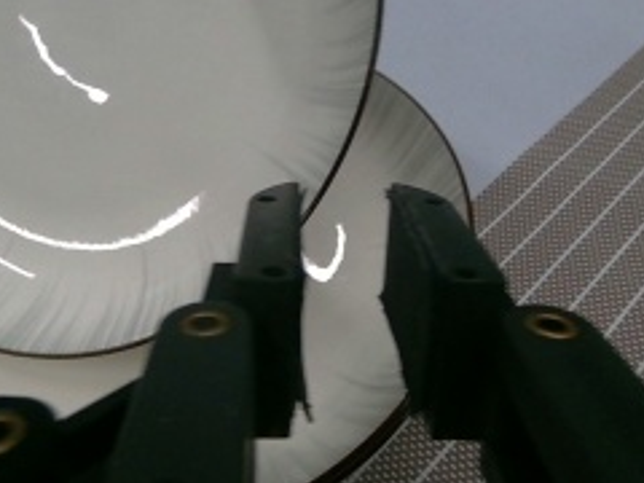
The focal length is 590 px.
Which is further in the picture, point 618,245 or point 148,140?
point 618,245

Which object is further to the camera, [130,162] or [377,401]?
[130,162]

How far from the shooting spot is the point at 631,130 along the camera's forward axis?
24.4cm

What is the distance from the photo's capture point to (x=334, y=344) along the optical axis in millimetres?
171

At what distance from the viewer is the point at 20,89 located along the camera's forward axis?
0.173 m

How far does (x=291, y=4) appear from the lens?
0.481ft

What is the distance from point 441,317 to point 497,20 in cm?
26.0

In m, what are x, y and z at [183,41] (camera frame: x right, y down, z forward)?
(-0.039, -0.057, 0.161)

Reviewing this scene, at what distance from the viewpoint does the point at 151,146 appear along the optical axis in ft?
0.551

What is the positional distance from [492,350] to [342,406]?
0.079 metres

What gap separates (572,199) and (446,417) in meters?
0.167

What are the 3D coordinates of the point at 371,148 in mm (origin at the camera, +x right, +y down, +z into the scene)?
(17, -32, 202)

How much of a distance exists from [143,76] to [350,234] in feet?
0.268

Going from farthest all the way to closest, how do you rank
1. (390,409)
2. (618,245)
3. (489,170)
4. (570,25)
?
(570,25), (489,170), (618,245), (390,409)

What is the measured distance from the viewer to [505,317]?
0.241ft

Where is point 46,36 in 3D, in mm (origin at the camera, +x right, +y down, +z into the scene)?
(-84, -63, 170)

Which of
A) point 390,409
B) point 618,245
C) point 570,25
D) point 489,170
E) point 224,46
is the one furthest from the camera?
point 570,25

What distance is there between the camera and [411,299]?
0.085 m

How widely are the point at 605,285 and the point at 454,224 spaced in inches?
5.23

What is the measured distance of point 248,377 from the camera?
2.38 inches

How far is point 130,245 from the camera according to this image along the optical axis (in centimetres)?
17.0

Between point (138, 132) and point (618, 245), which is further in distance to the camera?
point (618, 245)

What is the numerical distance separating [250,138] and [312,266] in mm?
52
